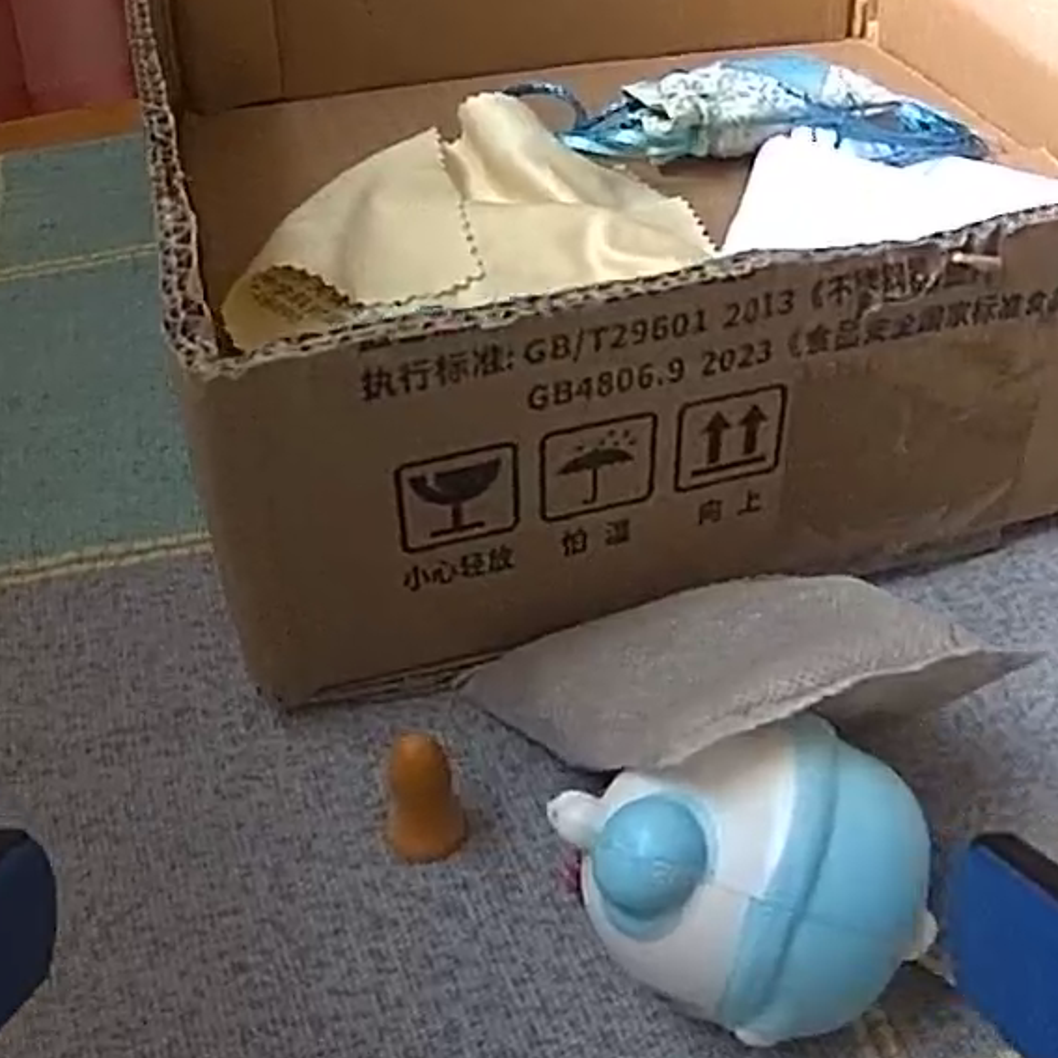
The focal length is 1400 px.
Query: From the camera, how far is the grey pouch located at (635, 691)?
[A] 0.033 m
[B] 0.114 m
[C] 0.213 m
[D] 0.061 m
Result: C
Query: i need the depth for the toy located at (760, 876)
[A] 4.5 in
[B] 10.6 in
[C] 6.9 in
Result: C
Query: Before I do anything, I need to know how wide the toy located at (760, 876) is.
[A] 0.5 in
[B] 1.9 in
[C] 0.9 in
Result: B
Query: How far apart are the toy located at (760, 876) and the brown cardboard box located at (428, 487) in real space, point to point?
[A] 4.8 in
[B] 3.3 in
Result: B
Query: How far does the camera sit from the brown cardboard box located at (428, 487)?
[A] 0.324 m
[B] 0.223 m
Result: B
